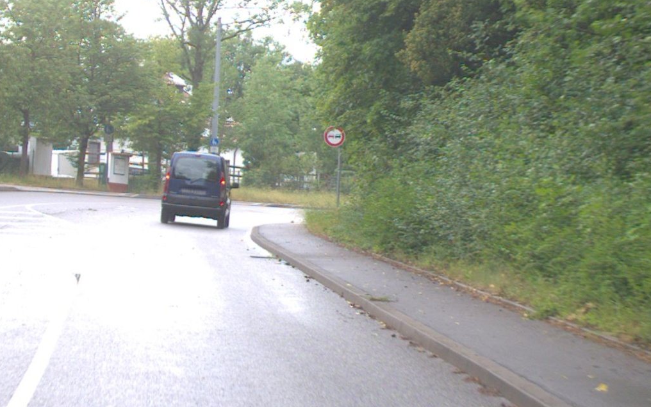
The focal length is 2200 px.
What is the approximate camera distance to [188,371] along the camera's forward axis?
15.3 m

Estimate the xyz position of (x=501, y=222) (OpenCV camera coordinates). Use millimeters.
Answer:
(2146, 225, 26870)

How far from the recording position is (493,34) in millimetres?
36546

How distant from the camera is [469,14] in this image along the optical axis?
1437 inches

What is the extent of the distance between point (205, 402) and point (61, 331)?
5003mm

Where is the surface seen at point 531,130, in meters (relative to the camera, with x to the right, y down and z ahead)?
(2.65, -0.94, 28.30)

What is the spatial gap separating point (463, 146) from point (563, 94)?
7551 mm

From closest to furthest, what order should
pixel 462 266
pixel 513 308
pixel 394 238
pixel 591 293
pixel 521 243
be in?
pixel 591 293 → pixel 513 308 → pixel 521 243 → pixel 462 266 → pixel 394 238

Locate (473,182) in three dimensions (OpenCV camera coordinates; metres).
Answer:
(2.09, -0.29, 30.95)

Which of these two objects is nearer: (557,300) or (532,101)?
(557,300)

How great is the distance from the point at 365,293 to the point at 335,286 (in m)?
1.60

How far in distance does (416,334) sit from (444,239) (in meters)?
12.5

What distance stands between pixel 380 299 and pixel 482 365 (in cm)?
743

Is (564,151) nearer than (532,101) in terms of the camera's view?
Yes

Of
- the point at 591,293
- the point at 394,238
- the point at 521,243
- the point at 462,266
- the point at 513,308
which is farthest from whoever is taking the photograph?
the point at 394,238

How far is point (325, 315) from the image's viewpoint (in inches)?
859

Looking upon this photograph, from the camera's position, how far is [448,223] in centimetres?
3145

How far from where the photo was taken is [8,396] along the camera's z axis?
13.6m

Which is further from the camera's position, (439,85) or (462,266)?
(439,85)

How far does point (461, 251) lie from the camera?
98.6 feet

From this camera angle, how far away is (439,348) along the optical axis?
18.3 m

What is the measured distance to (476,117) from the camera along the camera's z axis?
32.9 metres

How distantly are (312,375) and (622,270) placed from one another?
16.5 feet
